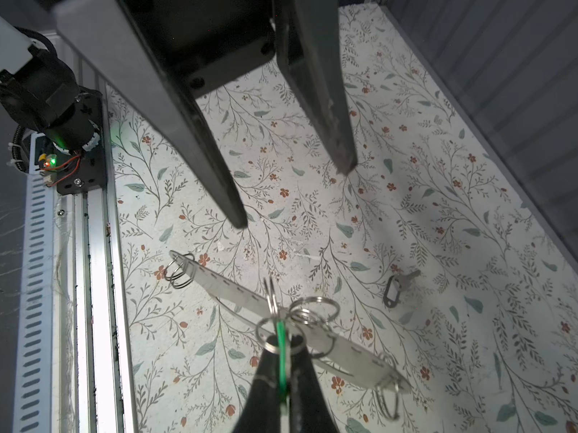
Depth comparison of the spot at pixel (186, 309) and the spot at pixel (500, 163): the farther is the spot at pixel (500, 163).
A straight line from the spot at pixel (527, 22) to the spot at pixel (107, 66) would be 25.7 inches long.
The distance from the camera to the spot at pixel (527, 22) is 16.7 inches.
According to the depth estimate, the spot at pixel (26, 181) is 15.5 inches from the camera.
